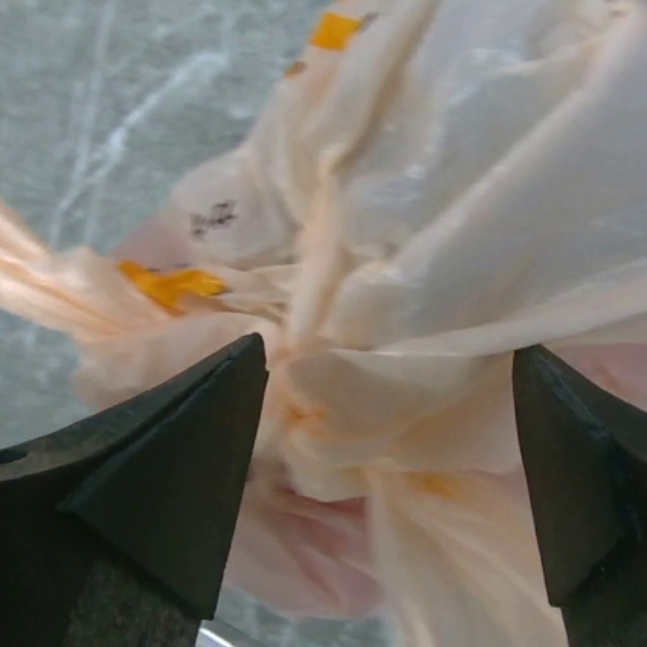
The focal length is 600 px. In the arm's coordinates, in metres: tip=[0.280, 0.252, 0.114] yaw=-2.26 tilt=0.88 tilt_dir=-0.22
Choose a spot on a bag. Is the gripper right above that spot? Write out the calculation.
Bag: pixel (508, 60)
Where the gripper would land: (385, 352)
Offset right in the picture ≈ 0.025 m
Offset up in the picture ≈ 0.070 m
Picture right, in the arm's axes = (cos(yaw), sin(yaw)) = (cos(-2.26), sin(-2.26)) = (-0.636, -0.772)
Picture up, in the arm's axes = (-sin(yaw), cos(yaw)) = (0.772, -0.636)
Move = offset right × picture right + offset up × picture up = 0.025 × (-0.636, -0.772) + 0.070 × (0.772, -0.636) = (0.038, -0.064) m
New position = tip + move = (0.280, 0.252) + (0.038, -0.064) = (0.318, 0.188) m
Length of the move = √(0.038² + (-0.064)²) = 0.074 m
Lined up (within 0.02 m)? 0.074 ≥ 0.02, so no
